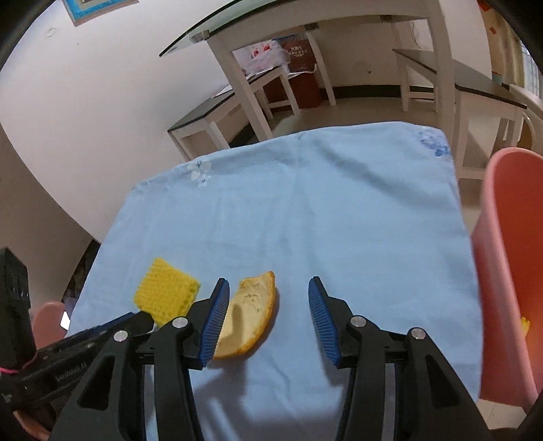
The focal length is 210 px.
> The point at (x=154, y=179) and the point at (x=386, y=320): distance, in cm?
I'd say 39.8 cm.
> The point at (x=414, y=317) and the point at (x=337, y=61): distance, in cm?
I'd say 178.2 cm.
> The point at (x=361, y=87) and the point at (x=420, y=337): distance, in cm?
I'd say 179.7 cm.
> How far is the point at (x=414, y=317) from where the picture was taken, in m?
The point at (x=414, y=317) sits about 0.090 m away.
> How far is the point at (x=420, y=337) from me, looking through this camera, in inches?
Somewhere near 2.5 in.
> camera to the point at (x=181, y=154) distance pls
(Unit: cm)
Somewhere near 103.7 cm.
